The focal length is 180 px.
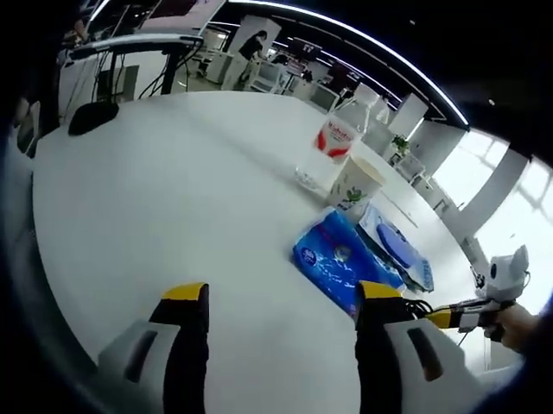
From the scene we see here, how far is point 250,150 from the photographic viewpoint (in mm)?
285

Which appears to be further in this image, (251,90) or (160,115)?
(251,90)

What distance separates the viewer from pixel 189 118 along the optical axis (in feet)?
0.901

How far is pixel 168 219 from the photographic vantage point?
14.1cm

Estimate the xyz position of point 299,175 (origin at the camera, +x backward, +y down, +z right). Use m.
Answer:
(-0.286, -0.046, 0.027)

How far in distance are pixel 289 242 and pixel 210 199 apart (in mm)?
96

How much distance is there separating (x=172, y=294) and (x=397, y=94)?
6.268m

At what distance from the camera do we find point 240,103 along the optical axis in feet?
1.446

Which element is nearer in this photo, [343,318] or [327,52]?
[343,318]

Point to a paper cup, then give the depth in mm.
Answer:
(356, 183), 228 mm

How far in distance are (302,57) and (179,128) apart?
12.035 feet

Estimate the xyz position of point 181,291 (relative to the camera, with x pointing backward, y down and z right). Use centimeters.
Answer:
(-8.6, 5.1, -6.0)

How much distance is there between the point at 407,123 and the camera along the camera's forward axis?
4.088 meters

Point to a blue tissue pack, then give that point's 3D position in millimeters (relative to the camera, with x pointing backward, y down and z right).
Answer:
[338, 259], at (-187, 60, 61)

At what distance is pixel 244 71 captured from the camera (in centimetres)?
270.5

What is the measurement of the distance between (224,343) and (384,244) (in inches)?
10.83

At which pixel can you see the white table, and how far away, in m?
[173, 198], 0.158 m

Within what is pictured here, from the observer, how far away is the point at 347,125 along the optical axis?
207 millimetres

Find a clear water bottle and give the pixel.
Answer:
(337, 138)

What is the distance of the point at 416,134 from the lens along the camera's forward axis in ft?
14.695

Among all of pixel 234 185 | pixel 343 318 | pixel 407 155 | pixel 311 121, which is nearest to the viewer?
pixel 343 318
